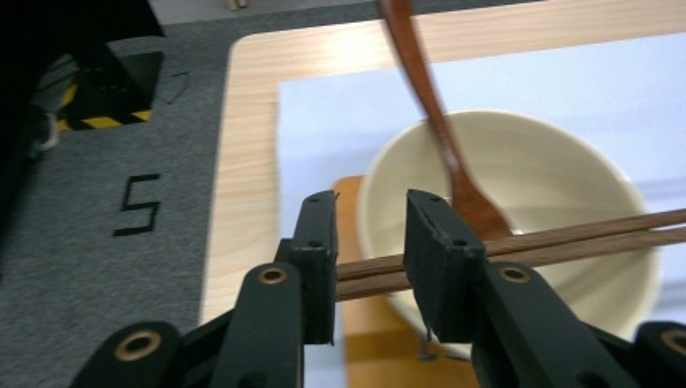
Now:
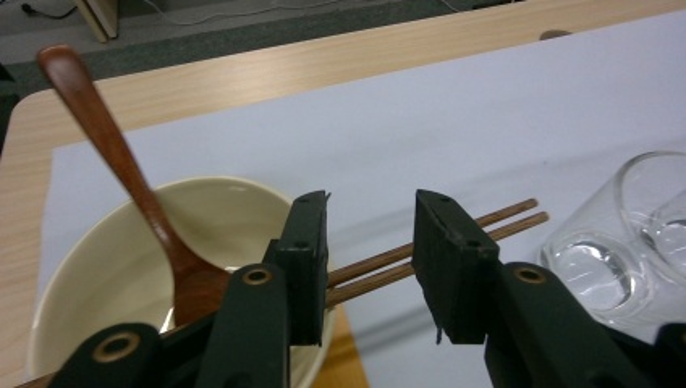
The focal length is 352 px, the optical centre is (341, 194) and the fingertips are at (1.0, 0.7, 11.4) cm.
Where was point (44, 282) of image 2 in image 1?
[288, 194]
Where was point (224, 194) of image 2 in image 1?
[501, 130]
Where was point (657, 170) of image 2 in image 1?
out of view
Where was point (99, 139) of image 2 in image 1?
[407, 62]
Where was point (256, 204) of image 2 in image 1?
[530, 144]
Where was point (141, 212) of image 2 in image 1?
[433, 134]
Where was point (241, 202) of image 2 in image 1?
[514, 142]
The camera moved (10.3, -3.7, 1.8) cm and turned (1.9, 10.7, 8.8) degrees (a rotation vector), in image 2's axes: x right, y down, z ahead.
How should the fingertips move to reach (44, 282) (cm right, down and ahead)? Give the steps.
Match in image 1: (288, 194)
Lens distortion: small
Without the rotation = (288, 194) rotated by (-1.9, -10.7, -8.8) degrees = (220, 220)
Shift in x = 220 - 44 = 176 px
Pixels from centre = 220 - 341 = -121 px
Depth = (focal length · move right - pixels from centre · move ahead) / shift = (352 · 10.3 - (-121) · 1.8) / 176 = (3625.6 - (-217.8)) / 176 = 3843.4 / 176 = 21.8 cm
Right of the camera ≈ -18.6 cm
Down from the camera ≈ 5.5 cm
Offset = (right, down, depth) - fingertips = (-18.6, 5.5, 21.8) - (1.0, 0.7, 11.4) = (-19.6, 4.8, 10.4) cm
Between the fingers? no
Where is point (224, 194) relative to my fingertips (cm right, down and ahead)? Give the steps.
Match in image 1: (501, 130)
Lens distortion: small
Without the rotation = (501, 130) rotated by (-1.9, -10.7, -8.8) degrees = (417, 128)
Shift in x = 417 - 224 = 193 px
Pixels from centre = 417 - 341 = 76 px
Depth = (focal length · move right - pixels from centre · move ahead) / shift = (352 · 10.3 - 76 · 1.8) / 193 = (3625.6 - 136.8) / 193 = 3488.8 / 193 = 18.1 cm
Right of the camera = (x - centre x) · depth / focal length = (224 - 341) · 18.1 / 352 = -6.0 cm
Down from the camera = (y - centre y) · depth / focal length = (194 - 194) · 18.1 / 352 = 0.0 cm
Offset = (right, down, depth) - fingertips = (-6.0, 0.0, 18.1) - (1.0, 0.7, 11.4) = (-7.0, -0.7, 6.7) cm
Between the fingers? no
